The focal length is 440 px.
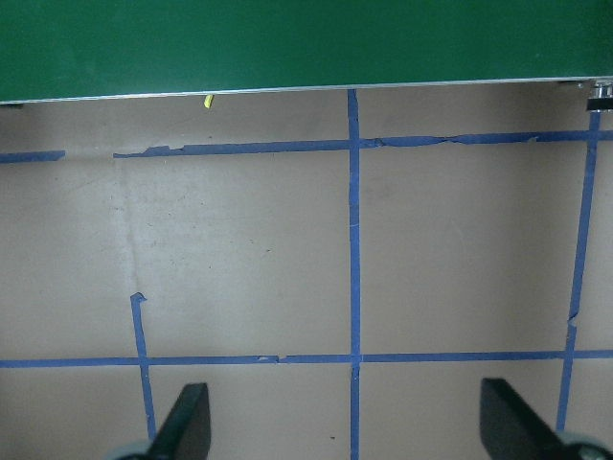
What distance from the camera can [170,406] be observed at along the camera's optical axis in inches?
20.90

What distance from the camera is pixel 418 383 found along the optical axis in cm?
51.2

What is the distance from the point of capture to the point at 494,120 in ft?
1.455

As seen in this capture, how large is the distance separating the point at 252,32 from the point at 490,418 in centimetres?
33.6

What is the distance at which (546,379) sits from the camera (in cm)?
50.6

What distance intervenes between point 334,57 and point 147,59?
6.23 inches

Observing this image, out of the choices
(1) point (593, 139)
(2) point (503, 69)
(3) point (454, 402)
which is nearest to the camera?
(2) point (503, 69)

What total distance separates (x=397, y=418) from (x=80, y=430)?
1.270ft

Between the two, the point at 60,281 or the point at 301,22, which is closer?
the point at 301,22

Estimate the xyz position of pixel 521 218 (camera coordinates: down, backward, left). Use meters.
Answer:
(-0.012, -0.465, -0.222)

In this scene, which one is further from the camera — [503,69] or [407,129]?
[407,129]

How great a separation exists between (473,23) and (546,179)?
186mm

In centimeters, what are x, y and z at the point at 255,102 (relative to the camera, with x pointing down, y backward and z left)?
(-12.9, -44.8, 5.6)

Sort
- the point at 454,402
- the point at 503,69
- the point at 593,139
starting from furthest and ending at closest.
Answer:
the point at 454,402
the point at 593,139
the point at 503,69

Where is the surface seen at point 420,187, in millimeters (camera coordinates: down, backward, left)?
(-44, -461, -114)

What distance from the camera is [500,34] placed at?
1.187ft

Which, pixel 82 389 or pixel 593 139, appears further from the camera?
pixel 82 389

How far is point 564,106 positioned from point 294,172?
27.7 centimetres

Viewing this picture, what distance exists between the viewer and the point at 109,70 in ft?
1.233

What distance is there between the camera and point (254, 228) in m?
0.477

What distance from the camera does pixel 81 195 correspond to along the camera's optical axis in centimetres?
47.6

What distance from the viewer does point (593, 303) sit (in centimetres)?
48.3

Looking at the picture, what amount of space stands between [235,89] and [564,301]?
409mm
